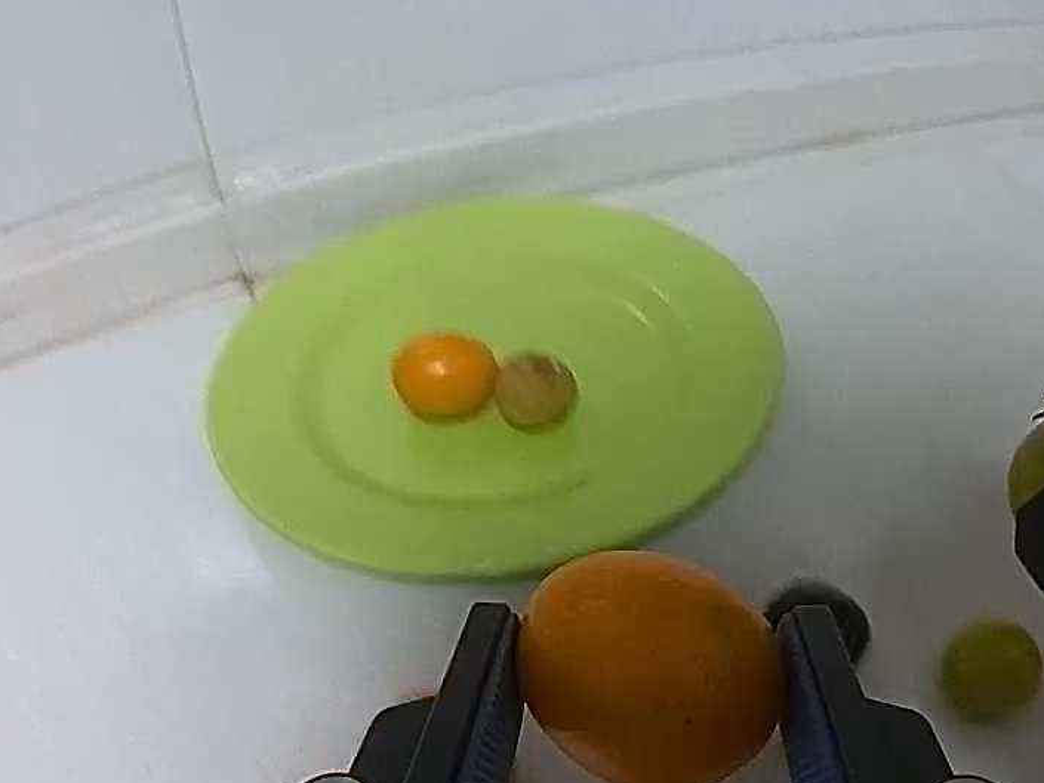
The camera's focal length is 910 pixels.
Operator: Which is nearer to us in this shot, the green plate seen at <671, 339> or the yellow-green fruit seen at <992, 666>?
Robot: The yellow-green fruit, I think.
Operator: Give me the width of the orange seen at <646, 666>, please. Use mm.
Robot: Around 34 mm, I'd say.
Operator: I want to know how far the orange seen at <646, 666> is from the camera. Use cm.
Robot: The depth is 10.2 cm.
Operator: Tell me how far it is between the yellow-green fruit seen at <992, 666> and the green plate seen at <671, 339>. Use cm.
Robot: roughly 18.1 cm
